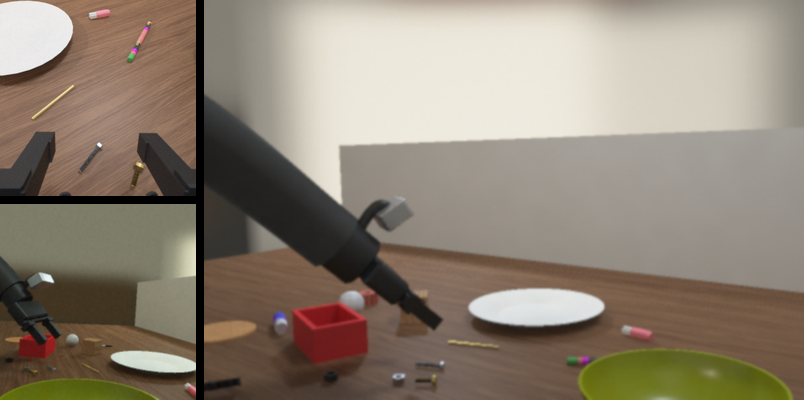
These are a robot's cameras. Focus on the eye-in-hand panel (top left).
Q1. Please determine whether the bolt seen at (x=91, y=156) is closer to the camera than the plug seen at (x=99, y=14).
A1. Yes

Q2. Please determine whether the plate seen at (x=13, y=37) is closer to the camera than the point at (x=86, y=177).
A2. No

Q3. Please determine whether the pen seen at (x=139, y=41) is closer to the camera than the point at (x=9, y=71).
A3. No

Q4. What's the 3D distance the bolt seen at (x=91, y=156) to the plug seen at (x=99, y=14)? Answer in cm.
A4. About 29.8 cm, straight-line.

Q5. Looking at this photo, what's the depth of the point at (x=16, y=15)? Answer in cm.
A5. The camera is 31.5 cm from the point at (x=16, y=15).

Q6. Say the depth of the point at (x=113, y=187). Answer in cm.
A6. Somewhere near 16.2 cm.

